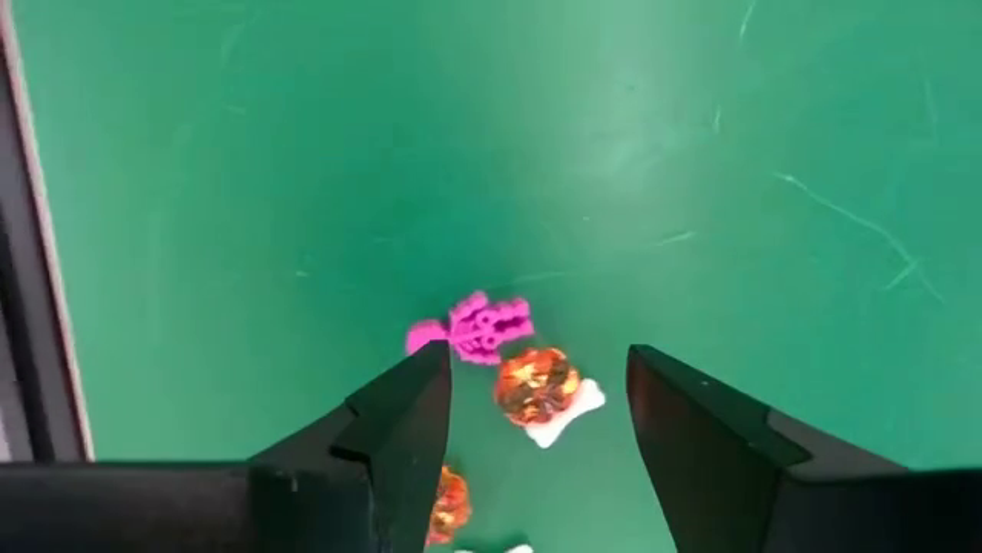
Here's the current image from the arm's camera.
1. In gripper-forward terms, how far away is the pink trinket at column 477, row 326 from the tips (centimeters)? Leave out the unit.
1.9
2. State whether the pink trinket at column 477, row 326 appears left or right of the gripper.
left
